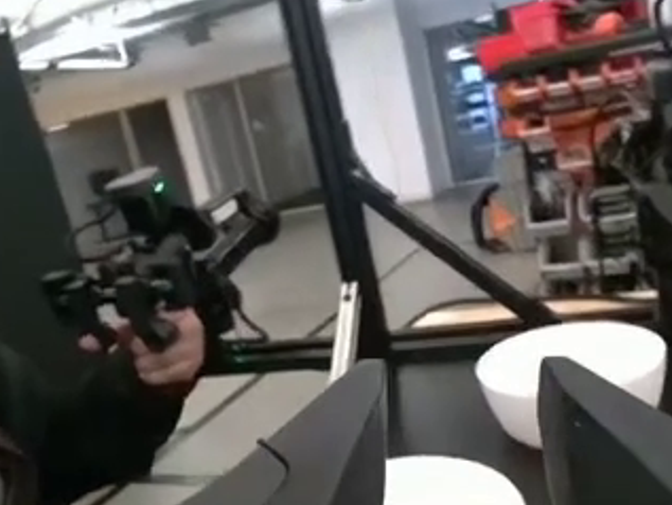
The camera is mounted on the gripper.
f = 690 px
(1) Compute the depth of the spot at (454, 15) in camera coordinates. Report lengths in metres.
Solution: 5.07 meters
(2) i need the depth for the spot at (403, 472)
Report lengths in metres.
Solution: 0.46 meters
(3) Determine whether the spot at (467, 45) is located at a distance greater than 10 meters from the camera.
Solution: no
